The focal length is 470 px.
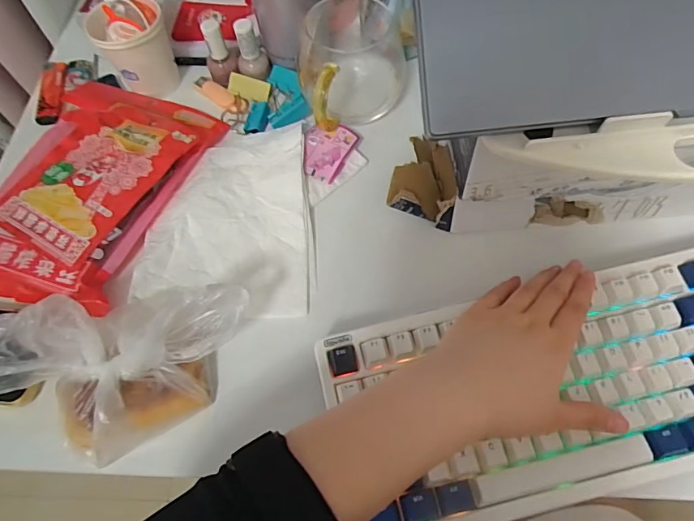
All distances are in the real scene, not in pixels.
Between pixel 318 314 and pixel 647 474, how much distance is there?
253mm

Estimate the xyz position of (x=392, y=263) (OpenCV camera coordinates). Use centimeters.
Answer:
(4.1, 0.2, 41.7)

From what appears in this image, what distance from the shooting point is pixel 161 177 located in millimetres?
419

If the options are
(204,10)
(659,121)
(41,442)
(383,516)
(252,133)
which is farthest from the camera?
(204,10)

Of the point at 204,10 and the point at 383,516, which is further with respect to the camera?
the point at 204,10

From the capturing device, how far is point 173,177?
16.80 inches

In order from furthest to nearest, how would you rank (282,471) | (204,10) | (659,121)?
(204,10) > (659,121) > (282,471)

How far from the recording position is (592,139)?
25.6 cm

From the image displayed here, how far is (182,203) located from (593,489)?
386 mm

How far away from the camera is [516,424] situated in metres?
0.247

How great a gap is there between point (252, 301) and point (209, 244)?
69 millimetres

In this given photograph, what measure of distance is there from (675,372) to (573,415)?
0.327 ft

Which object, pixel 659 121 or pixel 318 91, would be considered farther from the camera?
pixel 318 91

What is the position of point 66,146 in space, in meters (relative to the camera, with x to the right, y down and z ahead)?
(-0.257, -0.105, 0.435)

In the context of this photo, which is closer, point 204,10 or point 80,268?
point 80,268

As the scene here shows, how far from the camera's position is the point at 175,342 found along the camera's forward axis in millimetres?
321

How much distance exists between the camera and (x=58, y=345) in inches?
13.06

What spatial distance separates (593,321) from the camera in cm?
32.5

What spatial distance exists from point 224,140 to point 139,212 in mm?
116

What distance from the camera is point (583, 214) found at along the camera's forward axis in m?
0.397

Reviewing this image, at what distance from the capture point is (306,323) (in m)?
0.382

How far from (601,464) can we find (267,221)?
0.312m

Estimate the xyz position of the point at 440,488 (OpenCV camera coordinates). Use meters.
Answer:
(0.060, 0.145, 0.298)
